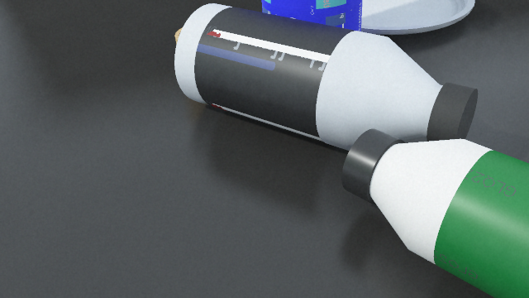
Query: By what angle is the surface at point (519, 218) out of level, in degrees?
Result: around 39°
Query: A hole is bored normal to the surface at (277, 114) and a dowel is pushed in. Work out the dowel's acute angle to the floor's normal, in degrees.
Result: around 77°
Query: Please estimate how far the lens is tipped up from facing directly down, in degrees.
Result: around 54°
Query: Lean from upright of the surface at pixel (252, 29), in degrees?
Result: around 69°
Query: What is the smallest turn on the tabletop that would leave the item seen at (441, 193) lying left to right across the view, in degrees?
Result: around 44°
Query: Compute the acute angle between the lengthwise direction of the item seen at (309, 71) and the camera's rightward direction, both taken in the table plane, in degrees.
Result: around 35°
